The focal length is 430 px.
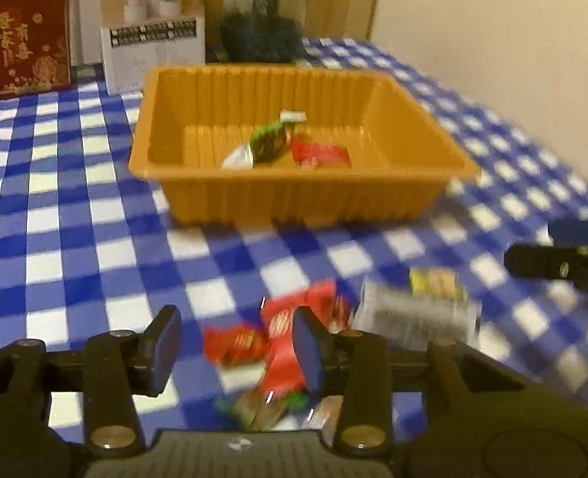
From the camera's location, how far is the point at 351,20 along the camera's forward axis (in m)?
0.752

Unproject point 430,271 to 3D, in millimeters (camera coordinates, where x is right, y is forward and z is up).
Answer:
(104, 311, -25)

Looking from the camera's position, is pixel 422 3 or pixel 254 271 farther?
pixel 422 3

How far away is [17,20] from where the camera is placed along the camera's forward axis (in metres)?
0.384

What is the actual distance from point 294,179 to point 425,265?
5.08 inches

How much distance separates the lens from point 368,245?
1.113 ft

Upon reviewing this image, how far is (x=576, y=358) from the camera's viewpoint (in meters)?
0.271

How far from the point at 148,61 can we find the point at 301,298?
0.395m

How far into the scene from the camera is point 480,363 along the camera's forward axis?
0.087m

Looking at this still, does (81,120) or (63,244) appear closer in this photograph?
(63,244)

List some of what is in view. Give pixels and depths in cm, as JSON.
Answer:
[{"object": "red-wrapped snack", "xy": [321, 155], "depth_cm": 37.4}, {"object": "green-wrapped snack", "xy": [266, 138], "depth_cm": 38.6}, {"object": "silver packet", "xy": [415, 317], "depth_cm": 26.2}, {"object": "orange tray", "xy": [307, 187], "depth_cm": 31.0}]

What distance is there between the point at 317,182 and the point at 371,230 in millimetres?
76

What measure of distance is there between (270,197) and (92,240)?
139 millimetres

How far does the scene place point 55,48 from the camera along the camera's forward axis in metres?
0.434

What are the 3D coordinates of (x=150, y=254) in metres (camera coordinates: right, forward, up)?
(-0.104, 0.299, -0.012)

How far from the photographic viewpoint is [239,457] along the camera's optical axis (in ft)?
0.191

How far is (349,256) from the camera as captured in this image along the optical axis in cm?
32.7

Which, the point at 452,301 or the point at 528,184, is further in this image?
the point at 528,184
